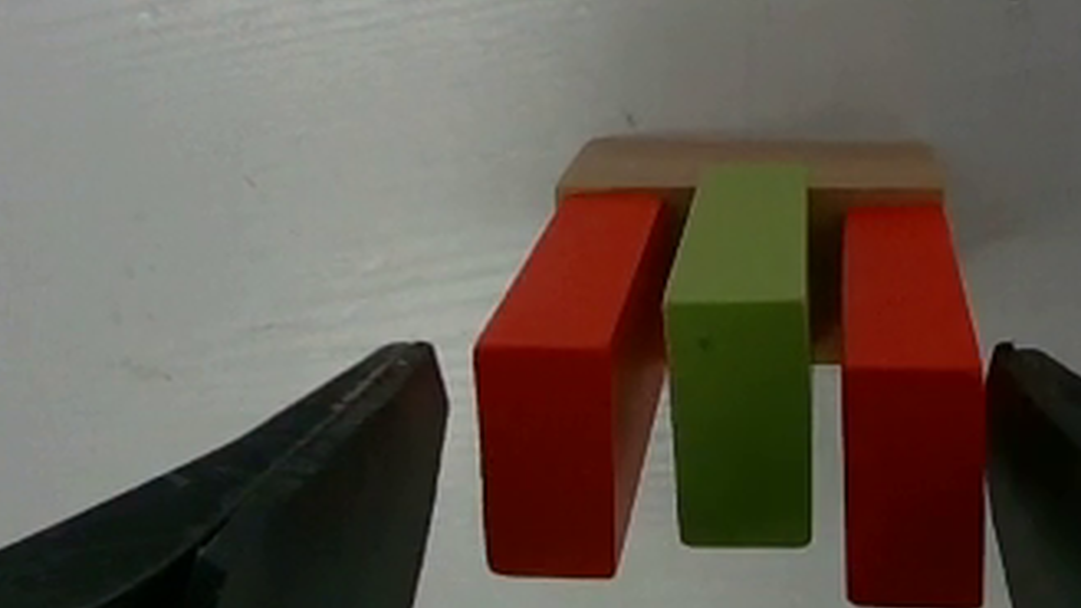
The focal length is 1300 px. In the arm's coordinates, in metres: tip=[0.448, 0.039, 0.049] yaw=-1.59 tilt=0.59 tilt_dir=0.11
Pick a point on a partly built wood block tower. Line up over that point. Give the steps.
Partly built wood block tower: pixel (734, 350)
Where the gripper would land: (705, 376)
Offset right in the image ≈ 0.005 m
Offset up in the image ≈ 0.014 m
Image right, in the arm's axes = (cos(yaw), sin(yaw)) = (cos(-1.59), sin(-1.59)) = (-0.019, -1.000)
Image up, in the arm's axes = (-sin(yaw), cos(yaw)) = (1.000, -0.019)
Move = offset right * image right + offset up * image up = 0.005 * (-0.019, -1.000) + 0.014 * (1.000, -0.019) = (0.014, -0.005) m
Target = tip + move = (0.448, 0.039) + (0.014, -0.005) = (0.462, 0.034) m
Length of the move = sqrt(0.014^2 + (-0.005)^2) = 0.015 m
Lined up before the move (within 0.02 m)? 0.015 < 0.02, so yes
